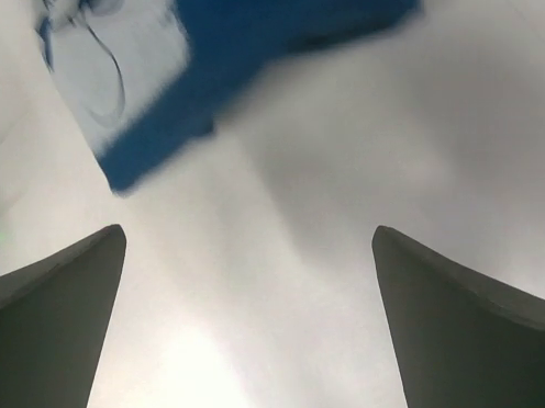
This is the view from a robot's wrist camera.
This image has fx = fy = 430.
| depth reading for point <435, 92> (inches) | 7.0 |
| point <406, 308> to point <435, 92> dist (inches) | 3.9 |
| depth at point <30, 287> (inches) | 3.4 |
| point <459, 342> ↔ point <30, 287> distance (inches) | 3.6 |
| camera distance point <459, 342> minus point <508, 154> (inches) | -3.1 |
